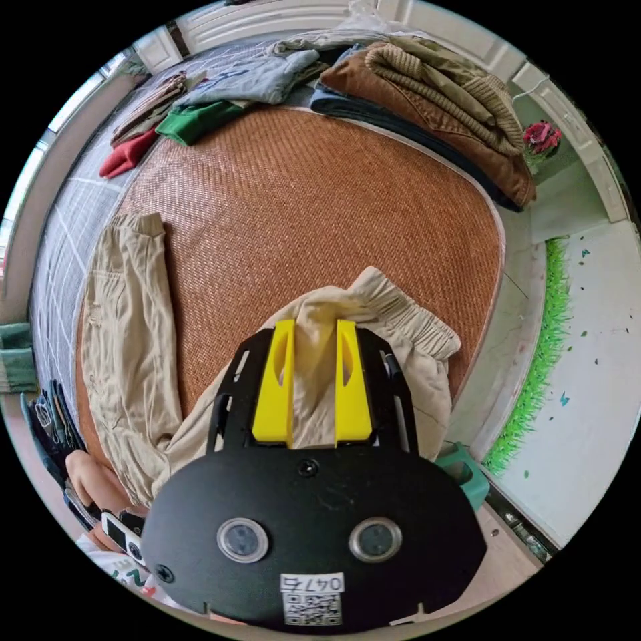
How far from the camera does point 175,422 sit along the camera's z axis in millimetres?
188

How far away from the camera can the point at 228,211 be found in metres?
0.190

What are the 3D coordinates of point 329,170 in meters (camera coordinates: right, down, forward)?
(0.012, -0.191, 0.187)

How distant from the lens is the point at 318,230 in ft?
0.625

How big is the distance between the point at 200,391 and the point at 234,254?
17.0cm

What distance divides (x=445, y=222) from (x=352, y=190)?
126mm

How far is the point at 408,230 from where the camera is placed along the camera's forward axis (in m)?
0.190

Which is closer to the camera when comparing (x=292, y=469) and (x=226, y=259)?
(x=292, y=469)

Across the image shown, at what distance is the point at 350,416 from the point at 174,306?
0.797 feet

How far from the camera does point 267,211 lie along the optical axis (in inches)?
7.49

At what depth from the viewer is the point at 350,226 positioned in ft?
0.624

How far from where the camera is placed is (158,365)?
0.195m

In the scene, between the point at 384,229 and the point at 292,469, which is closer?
the point at 292,469

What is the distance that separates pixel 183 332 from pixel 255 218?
0.533ft

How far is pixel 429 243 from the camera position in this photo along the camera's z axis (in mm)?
190

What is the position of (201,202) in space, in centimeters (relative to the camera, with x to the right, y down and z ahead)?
(-15.8, -16.3, 18.9)

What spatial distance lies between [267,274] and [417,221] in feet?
0.619

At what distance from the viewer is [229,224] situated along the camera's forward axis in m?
0.191

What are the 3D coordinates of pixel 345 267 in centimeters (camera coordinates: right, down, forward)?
(2.7, -6.0, 19.2)

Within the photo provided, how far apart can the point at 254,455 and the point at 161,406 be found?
0.256m
